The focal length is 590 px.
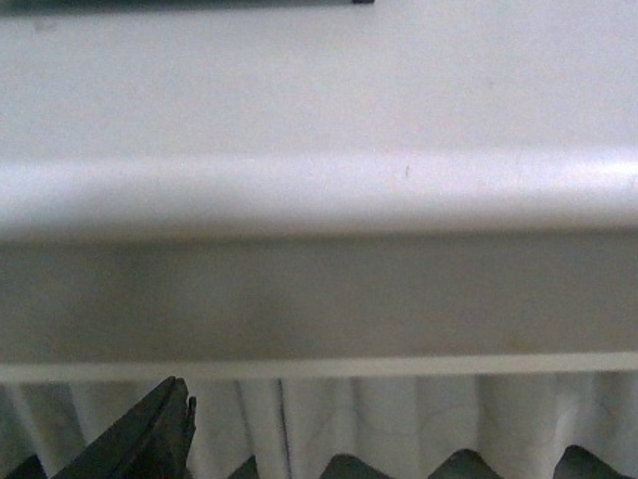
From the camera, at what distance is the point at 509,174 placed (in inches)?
8.42

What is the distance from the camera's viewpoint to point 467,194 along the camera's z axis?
214mm

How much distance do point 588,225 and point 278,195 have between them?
117 mm

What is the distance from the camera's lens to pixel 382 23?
424 mm

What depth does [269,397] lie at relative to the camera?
757 mm

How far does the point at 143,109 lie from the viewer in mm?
267

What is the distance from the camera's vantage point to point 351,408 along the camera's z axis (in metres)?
0.864

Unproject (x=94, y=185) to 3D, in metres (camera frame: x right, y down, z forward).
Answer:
(-0.084, -0.020, 0.229)

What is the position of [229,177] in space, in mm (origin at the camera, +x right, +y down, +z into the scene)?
(-33, -23, 226)

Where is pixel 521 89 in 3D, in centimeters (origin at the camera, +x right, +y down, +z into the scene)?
(9.4, -7.0, 27.2)

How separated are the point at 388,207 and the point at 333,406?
670mm

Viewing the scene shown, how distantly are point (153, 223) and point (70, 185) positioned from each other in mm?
35

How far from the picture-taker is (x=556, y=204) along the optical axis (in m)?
0.213

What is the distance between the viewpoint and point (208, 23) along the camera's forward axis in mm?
413

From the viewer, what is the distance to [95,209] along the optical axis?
23.4cm
